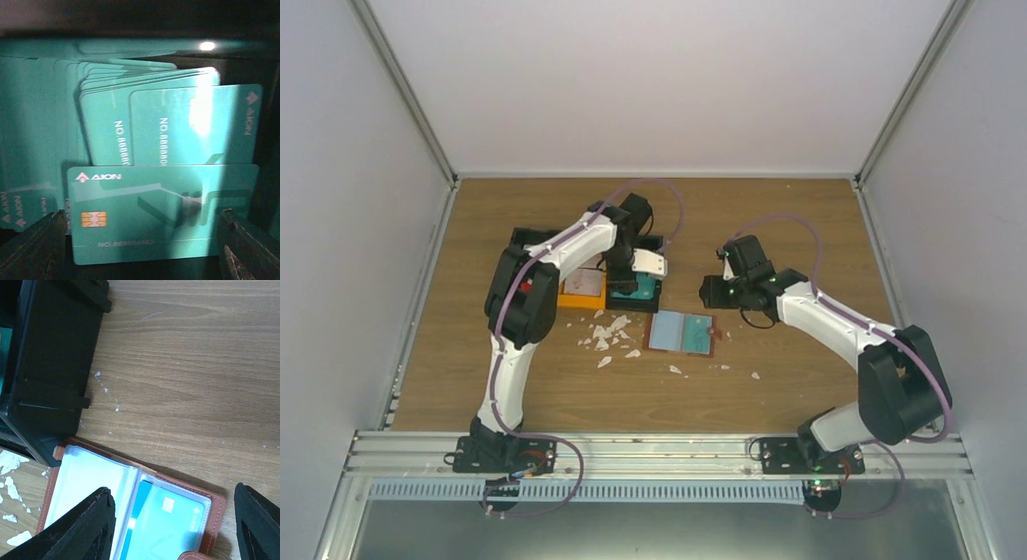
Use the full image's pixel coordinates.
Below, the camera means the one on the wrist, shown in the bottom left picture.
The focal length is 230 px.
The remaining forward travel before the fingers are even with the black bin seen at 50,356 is 9.4 centimetres.
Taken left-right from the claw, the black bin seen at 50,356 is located 8.8 centimetres left.
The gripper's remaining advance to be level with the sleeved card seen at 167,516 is 5.2 centimetres.
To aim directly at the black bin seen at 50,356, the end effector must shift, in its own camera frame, up.
